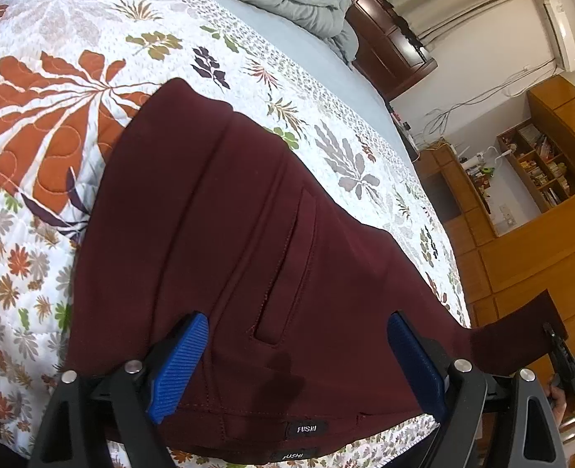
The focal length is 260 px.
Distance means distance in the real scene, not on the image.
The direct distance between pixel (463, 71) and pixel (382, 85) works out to 83.8 cm.
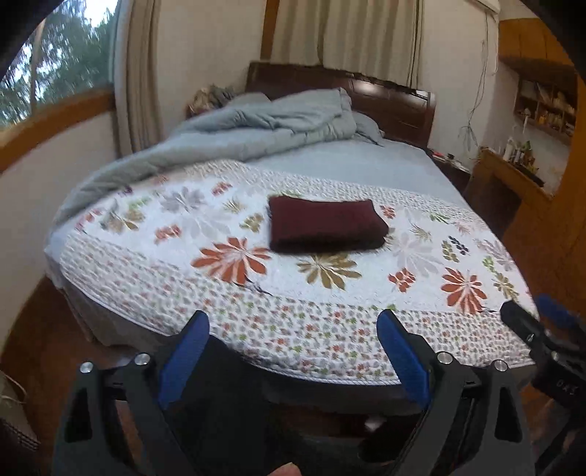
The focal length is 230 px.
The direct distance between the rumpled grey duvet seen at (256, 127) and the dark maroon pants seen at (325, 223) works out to 89.2 cm.
